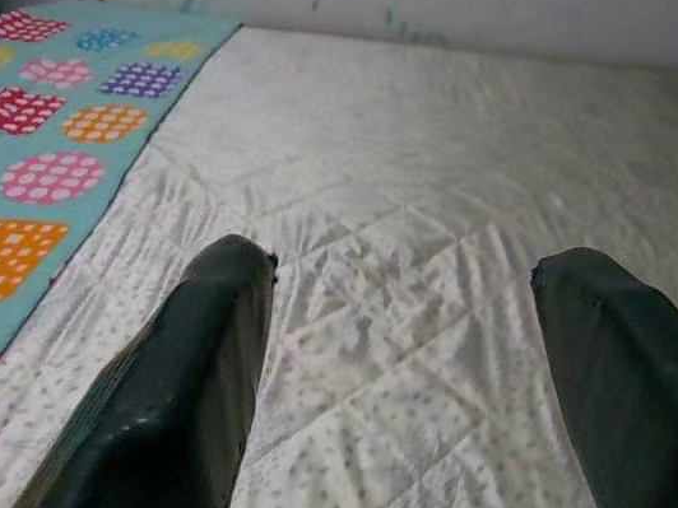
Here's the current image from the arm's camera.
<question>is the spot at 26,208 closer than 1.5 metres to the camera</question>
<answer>Yes.</answer>
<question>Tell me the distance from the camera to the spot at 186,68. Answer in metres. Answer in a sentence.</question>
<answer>The distance from the camera to the spot at 186,68 comes out to 1.056 metres.</answer>
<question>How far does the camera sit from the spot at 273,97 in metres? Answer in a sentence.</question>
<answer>The distance from the camera to the spot at 273,97 is 0.994 metres.</answer>
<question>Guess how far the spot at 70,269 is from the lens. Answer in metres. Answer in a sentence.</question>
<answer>Along the camera's viewing axis, the spot at 70,269 is 0.609 metres out.</answer>
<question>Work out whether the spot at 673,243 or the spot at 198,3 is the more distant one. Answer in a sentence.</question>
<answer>Of the spot at 673,243 and the spot at 198,3, the one sitting further away is the spot at 198,3.</answer>
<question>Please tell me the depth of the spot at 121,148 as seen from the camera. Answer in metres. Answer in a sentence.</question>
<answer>The spot at 121,148 has a depth from the camera of 0.816 metres.</answer>
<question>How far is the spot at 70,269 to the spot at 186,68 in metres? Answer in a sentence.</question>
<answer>Between the spot at 70,269 and the spot at 186,68, the distance is 0.593 metres.</answer>
